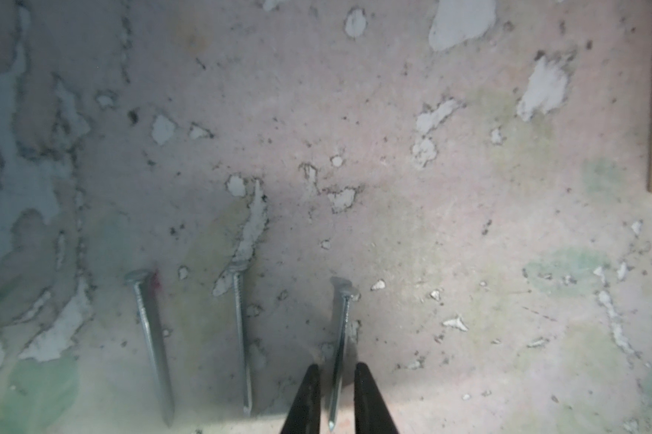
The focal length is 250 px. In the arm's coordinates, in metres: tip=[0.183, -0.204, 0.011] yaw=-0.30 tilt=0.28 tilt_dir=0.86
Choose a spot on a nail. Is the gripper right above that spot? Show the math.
Nail: at (343, 319)
Spot straight below the gripper: (336, 366)
Gap right in the picture ≈ 0.002 m
Gap up in the picture ≈ 0.018 m
Picture right, in the arm's axes = (cos(yaw), sin(yaw)) = (cos(-0.30), sin(-0.30)) = (0.955, -0.296)
Picture up, in the arm's axes = (-sin(yaw), cos(yaw)) = (0.296, 0.955)
Move = gap right × picture right + gap up × picture up = 0.002 × (0.955, -0.296) + 0.018 × (0.296, 0.955) = (0.007, 0.017) m
New position = tip + move = (0.183, -0.204) + (0.007, 0.017) = (0.190, -0.187) m
Length of the move = √(0.007² + 0.017²) = 0.018 m
Lined up (within 0.02 m)? 0.018 < 0.02, so yes
